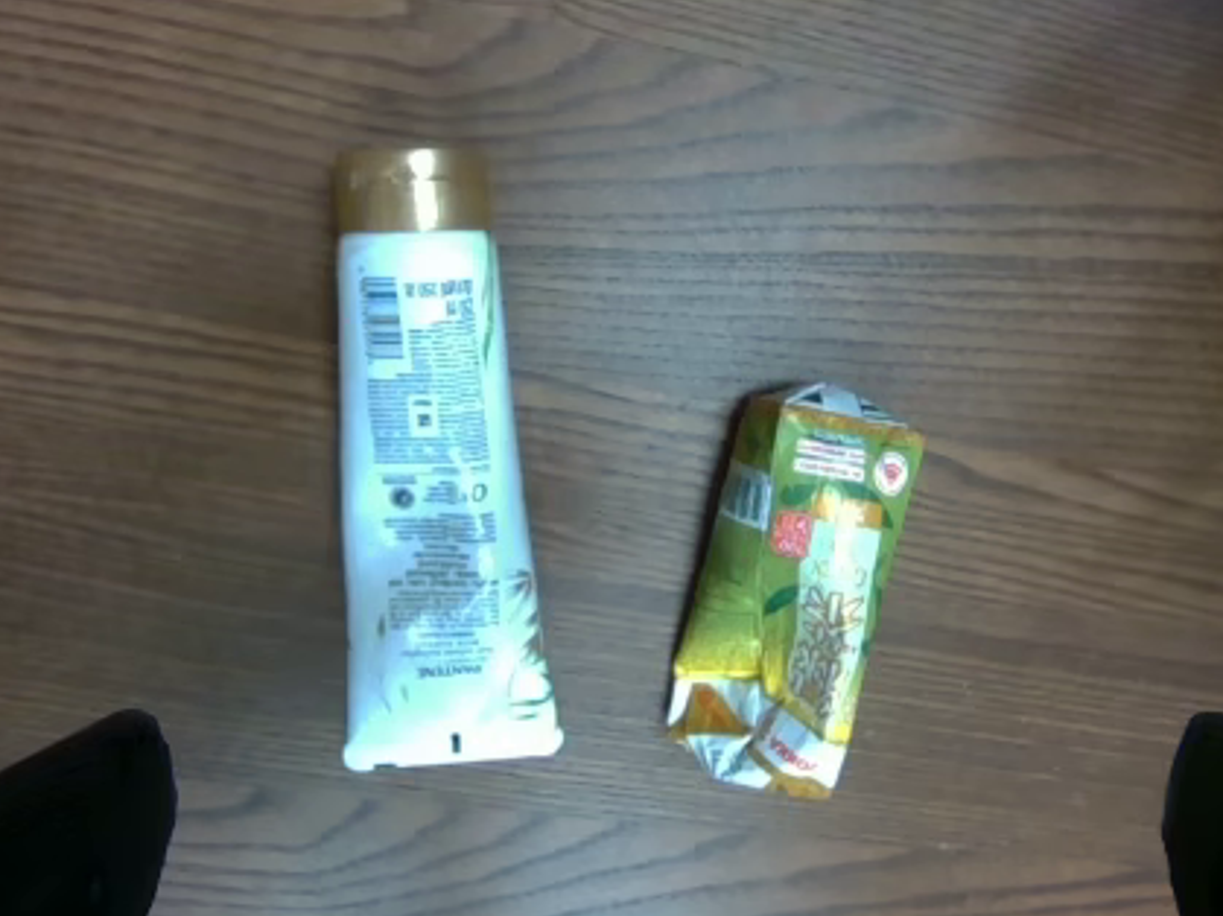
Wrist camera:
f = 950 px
[request] 8.7 centimetres wide hole, the white tube at (450, 681) pass or not
(Y/N)
[reply] Y
[request] distance from camera to the barcode at (748, 485)?
[reply] about 32.5 centimetres
[request] Let me know the depth of the white tube at (450, 681).
[reply] about 32.5 centimetres
